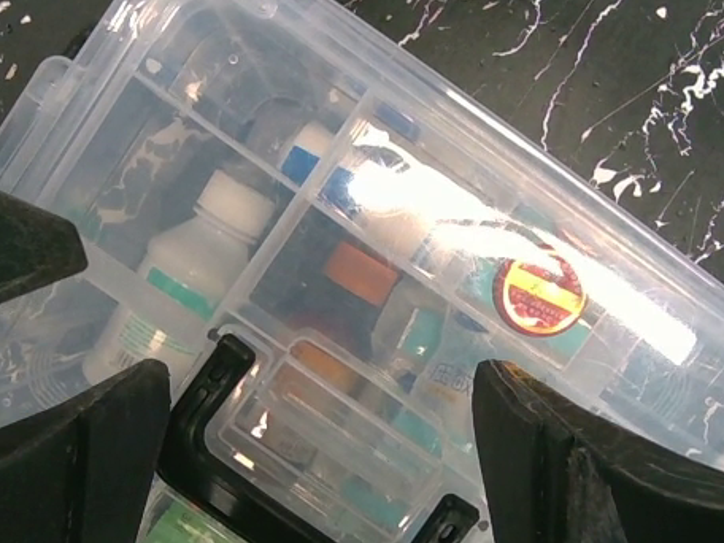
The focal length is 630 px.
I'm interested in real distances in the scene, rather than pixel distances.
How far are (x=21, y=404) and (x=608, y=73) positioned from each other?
0.856 ft

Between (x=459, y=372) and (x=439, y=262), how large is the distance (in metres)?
0.029

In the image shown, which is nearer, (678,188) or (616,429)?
(616,429)

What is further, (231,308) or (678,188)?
(678,188)

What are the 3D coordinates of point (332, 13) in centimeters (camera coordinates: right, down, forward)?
(-0.7, -6.0, 14.9)

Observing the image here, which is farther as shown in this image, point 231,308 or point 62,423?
point 231,308

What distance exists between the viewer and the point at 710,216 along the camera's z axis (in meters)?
0.281

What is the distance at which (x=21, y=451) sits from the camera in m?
0.086

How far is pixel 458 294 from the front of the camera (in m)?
0.158

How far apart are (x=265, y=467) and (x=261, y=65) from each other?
9.9 centimetres

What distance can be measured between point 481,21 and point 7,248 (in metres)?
0.221

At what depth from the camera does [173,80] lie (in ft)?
0.503

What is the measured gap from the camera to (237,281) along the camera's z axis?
0.515 feet

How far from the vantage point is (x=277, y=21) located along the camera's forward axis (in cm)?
15.0

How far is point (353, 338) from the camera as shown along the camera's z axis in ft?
0.518

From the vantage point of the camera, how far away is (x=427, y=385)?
160 millimetres

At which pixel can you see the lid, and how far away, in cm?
(369, 200), 15.6 cm

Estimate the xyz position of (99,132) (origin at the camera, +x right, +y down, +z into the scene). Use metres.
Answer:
(-0.065, -0.034, 0.155)
